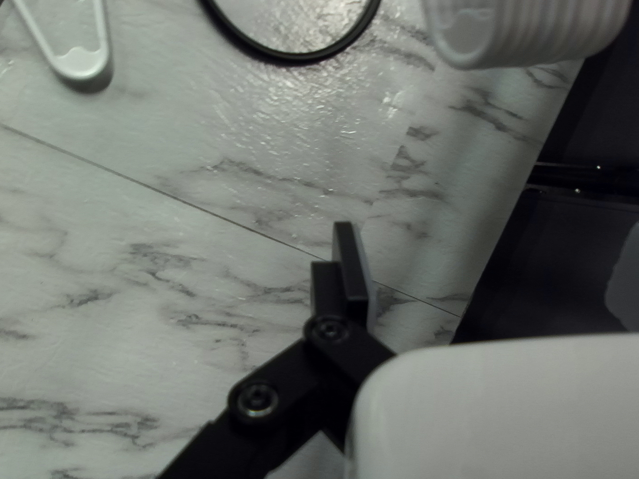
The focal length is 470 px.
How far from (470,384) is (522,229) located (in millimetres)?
592

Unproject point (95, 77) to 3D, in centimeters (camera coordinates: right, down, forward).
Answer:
(-14.8, -10.7, 30.3)

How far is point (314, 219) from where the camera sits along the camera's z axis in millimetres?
406

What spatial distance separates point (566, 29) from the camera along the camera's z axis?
0.554 feet

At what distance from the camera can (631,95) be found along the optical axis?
0.57 metres

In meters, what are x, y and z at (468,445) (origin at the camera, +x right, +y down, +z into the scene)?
(0.020, 0.028, 0.064)

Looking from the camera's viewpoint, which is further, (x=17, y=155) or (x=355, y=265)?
(x=17, y=155)

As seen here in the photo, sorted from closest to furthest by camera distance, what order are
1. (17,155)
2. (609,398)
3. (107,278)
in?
1. (609,398)
2. (17,155)
3. (107,278)

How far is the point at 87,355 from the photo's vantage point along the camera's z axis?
34.6 cm

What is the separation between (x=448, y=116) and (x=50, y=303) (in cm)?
36.8

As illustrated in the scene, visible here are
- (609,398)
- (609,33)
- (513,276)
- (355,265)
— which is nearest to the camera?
(609,398)

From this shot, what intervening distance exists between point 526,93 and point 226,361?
0.38 m

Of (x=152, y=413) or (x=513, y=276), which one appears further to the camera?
(x=513, y=276)

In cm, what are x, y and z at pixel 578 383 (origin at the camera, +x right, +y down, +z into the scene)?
(3.8, 2.1, 7.2)

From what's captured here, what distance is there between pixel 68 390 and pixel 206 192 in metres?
0.18

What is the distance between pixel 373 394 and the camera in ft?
0.24

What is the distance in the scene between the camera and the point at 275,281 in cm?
40.3

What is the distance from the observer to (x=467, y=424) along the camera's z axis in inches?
2.63

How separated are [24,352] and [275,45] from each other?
11.49 inches

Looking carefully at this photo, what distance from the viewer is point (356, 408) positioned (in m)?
0.07

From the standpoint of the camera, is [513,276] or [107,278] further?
[513,276]

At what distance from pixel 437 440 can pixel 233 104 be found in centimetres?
32.5

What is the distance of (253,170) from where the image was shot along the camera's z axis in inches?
14.61
